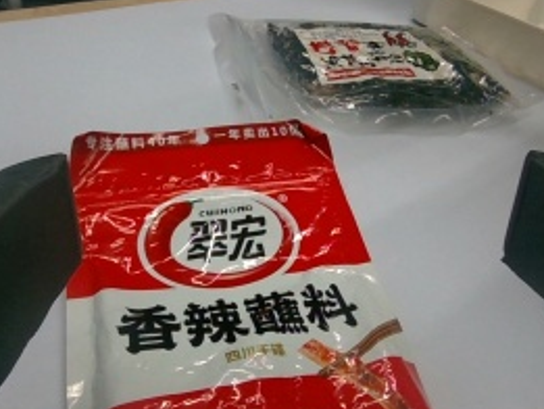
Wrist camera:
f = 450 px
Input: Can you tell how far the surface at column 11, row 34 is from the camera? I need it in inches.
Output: About 15.4 inches.
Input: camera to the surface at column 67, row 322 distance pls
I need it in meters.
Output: Roughly 0.199 meters.
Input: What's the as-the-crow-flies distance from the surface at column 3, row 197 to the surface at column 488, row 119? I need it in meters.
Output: About 0.401 meters.
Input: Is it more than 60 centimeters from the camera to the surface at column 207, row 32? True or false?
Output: false
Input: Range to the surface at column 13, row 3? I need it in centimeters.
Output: It's about 150.2 centimeters away.
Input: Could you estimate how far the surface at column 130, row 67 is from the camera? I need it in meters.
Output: About 0.377 meters.
